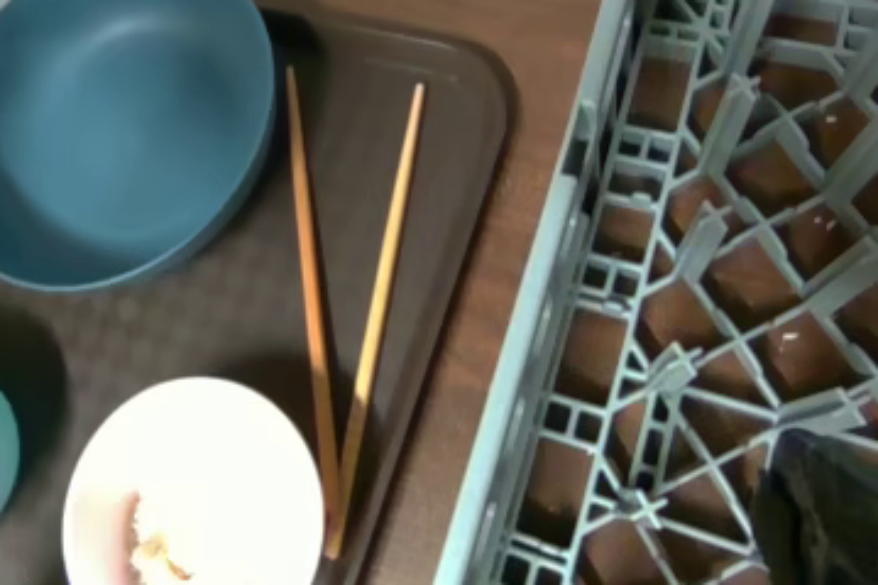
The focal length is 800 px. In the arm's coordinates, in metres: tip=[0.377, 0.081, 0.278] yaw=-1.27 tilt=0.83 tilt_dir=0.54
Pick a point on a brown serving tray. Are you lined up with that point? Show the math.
Brown serving tray: at (74, 351)
Where the gripper would land, going straight down: (504, 520)
Offset right in the picture: about -0.230 m
Offset up in the picture: about 0.084 m
Picture right, in the arm's axes = (cos(yaw), sin(yaw)) = (cos(-1.27), sin(-1.27)) = (0.296, -0.955)
Picture up, in the arm's axes = (-sin(yaw), cos(yaw)) = (0.955, 0.296)
Move = offset right * picture right + offset up * picture up = -0.230 * (0.296, -0.955) + 0.084 * (0.955, 0.296) = (0.012, 0.245) m
Goal = tip + move = (0.377, 0.081) + (0.012, 0.245) = (0.389, 0.326) m
Length of the move = sqrt(0.012^2 + 0.245^2) = 0.245 m
Lined up (within 0.02 m)? 0.245 >= 0.02, so no
